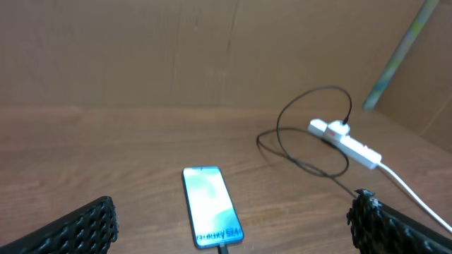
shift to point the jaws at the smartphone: left 19 millimetres, down 216 millimetres
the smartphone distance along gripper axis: 191 millimetres
